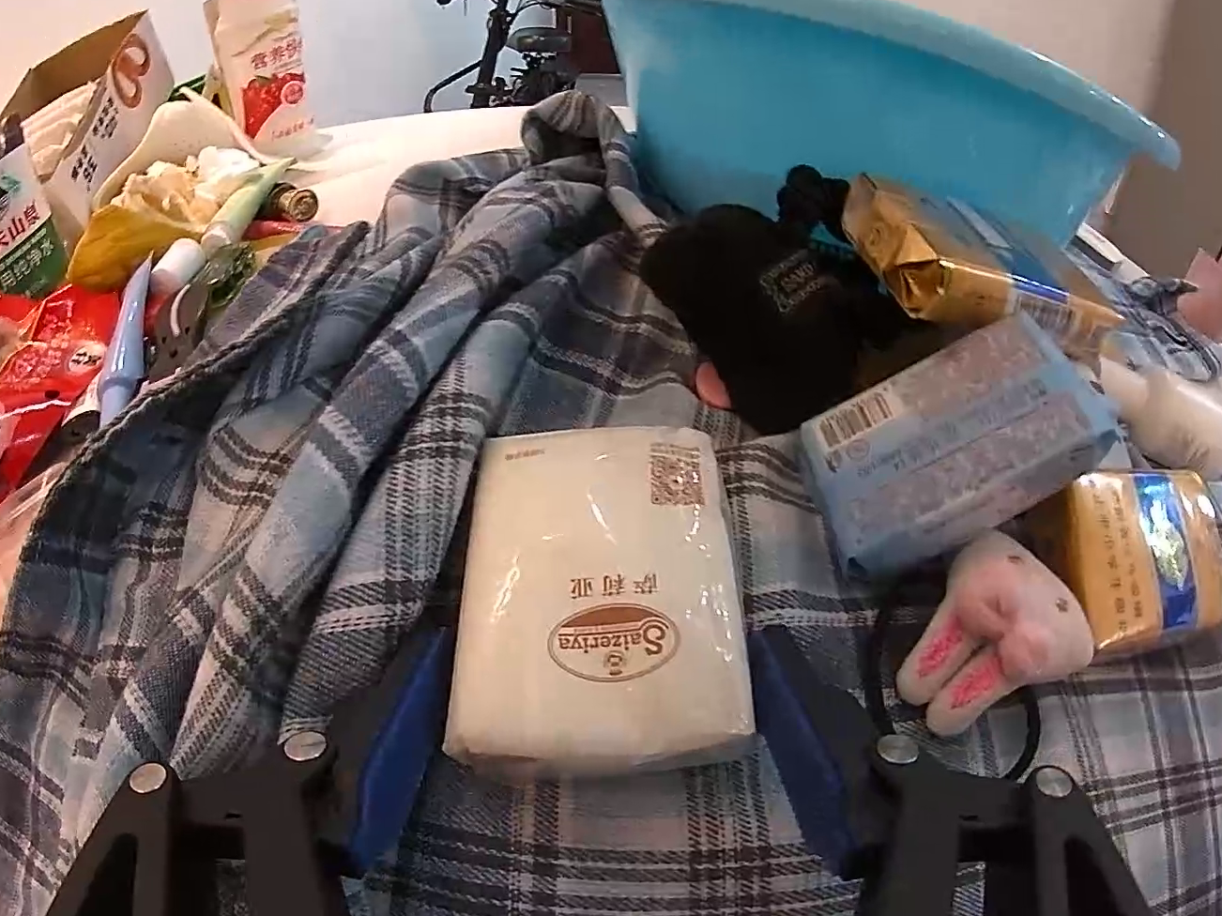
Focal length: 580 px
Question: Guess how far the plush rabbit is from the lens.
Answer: The plush rabbit sits about 9.8 cm away.

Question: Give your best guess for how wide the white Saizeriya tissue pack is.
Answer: About 5.4 cm across.

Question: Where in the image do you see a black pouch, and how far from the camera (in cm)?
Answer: column 771, row 310, 14.6 cm

